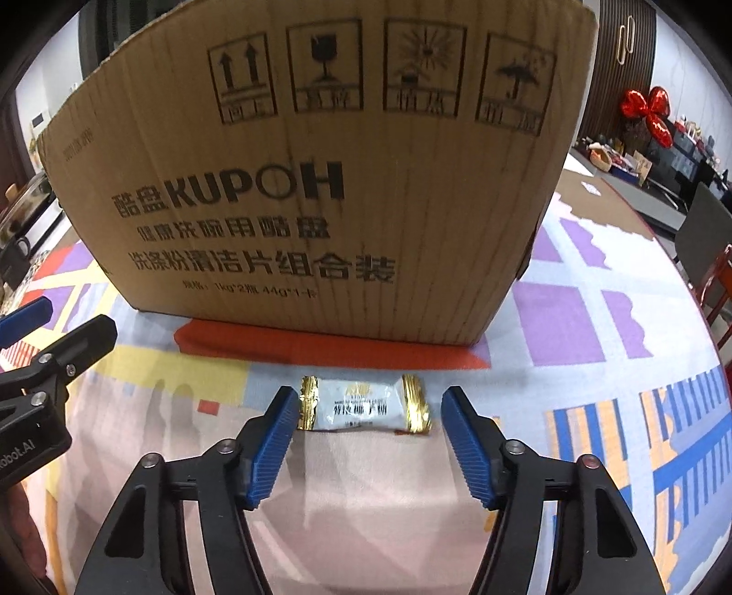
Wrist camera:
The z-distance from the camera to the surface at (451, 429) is 10.0 cm.
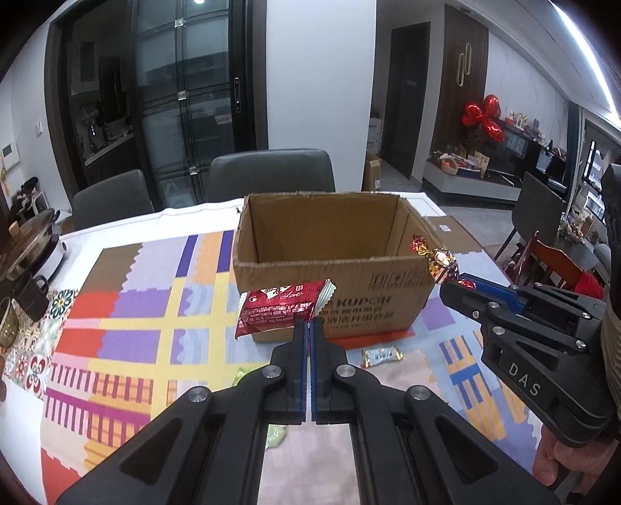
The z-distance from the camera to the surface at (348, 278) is 23.8 cm.
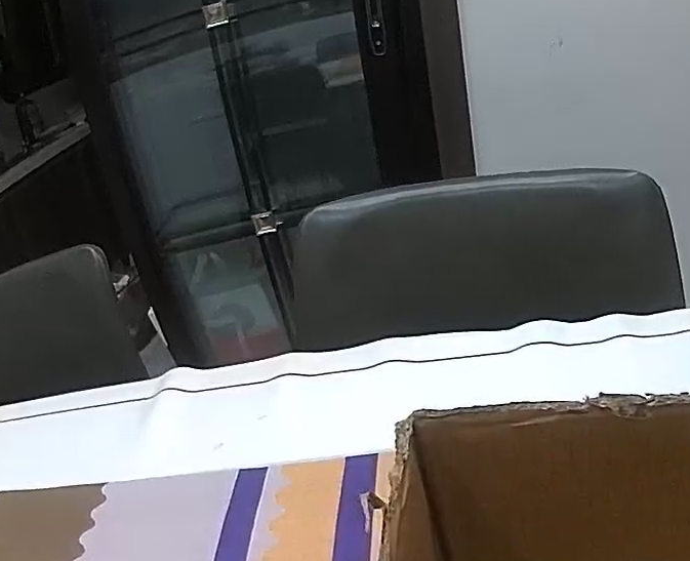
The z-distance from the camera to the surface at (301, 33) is 131.6 cm.
